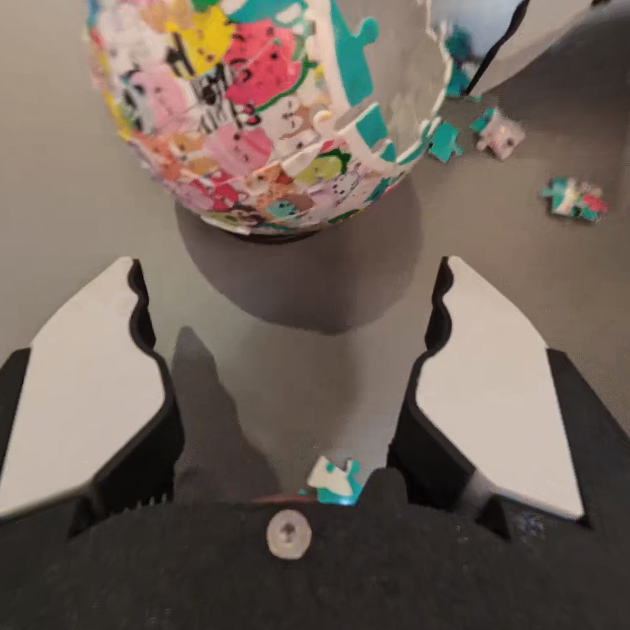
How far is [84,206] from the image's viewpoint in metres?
0.180

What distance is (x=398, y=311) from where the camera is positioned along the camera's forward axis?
0.636 ft

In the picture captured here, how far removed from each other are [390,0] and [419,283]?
0.132 metres

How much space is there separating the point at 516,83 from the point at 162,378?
0.945ft

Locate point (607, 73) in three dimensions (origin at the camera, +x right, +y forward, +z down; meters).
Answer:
(0.204, 0.253, -0.170)

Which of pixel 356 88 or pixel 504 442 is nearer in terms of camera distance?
pixel 504 442

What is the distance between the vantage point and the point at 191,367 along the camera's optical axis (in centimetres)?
17.3

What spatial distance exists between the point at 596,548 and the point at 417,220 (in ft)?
0.570

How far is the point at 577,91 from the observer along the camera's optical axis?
0.806 feet

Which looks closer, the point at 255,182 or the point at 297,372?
the point at 255,182

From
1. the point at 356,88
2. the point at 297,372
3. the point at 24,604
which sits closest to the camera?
the point at 24,604

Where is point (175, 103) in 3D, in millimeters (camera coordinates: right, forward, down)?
(-37, 90, -56)

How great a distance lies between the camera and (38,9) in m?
0.200

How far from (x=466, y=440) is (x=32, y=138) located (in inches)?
9.62

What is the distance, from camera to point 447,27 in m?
0.238

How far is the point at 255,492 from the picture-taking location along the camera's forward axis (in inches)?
6.58

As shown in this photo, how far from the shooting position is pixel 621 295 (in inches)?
8.47
